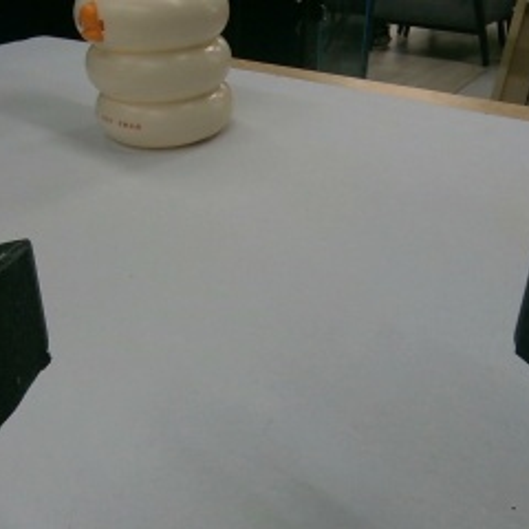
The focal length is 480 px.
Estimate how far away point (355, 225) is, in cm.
25.3
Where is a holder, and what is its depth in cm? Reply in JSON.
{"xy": [157, 76], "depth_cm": 30.8}
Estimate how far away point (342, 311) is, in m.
0.20
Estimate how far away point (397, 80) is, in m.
2.80
